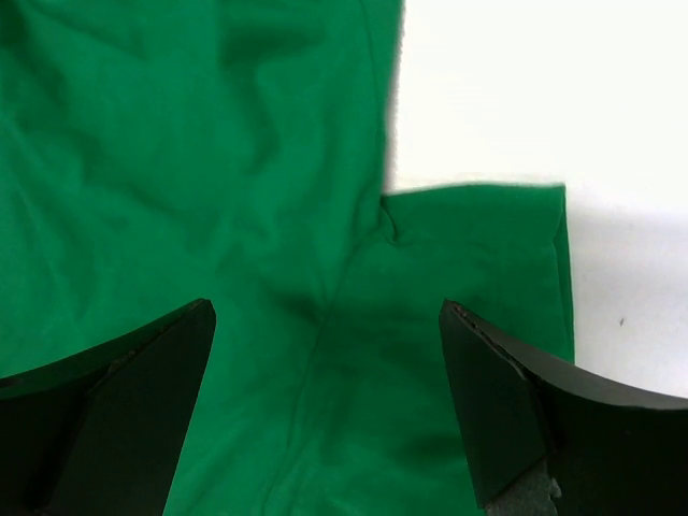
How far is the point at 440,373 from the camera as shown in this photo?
0.658 feet

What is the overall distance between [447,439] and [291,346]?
91 millimetres

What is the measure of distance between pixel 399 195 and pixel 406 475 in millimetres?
144

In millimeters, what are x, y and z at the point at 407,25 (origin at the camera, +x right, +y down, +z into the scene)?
(25, -97, 165)

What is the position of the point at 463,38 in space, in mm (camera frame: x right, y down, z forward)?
(46, -89, 162)

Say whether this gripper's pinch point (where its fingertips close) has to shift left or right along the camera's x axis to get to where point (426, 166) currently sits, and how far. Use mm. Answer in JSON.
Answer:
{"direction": "right", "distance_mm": 41}

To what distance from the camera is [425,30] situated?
0.538ft

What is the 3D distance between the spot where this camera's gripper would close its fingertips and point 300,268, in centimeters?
5.6

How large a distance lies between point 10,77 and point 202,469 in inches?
9.54

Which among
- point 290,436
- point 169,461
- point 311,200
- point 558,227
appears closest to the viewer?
point 169,461

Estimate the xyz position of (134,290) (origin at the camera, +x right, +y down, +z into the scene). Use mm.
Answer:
(-118, 13, 234)

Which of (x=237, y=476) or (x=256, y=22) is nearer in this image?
(x=256, y=22)

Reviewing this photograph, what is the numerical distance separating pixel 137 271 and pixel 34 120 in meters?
0.096

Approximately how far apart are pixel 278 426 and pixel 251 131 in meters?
0.155

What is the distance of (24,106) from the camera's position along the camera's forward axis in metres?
0.220

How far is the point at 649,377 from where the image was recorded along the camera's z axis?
0.577ft

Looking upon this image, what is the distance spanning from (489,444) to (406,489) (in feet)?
0.452

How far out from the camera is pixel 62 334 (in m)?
0.252

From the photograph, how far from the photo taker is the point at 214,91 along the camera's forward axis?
19.5 cm

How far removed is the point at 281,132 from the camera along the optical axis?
190 millimetres

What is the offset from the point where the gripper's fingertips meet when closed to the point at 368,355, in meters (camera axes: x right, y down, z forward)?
(0.018, 0.027, 0.060)

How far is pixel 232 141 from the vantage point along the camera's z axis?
197mm

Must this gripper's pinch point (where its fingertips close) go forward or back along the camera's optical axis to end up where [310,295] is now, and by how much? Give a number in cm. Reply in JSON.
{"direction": "forward", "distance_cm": 5.5}

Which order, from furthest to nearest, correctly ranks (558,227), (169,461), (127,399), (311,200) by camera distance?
(311,200) > (558,227) > (169,461) > (127,399)

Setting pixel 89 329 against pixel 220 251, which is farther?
pixel 89 329

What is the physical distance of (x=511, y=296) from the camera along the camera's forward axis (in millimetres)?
181

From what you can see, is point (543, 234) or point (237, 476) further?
point (237, 476)
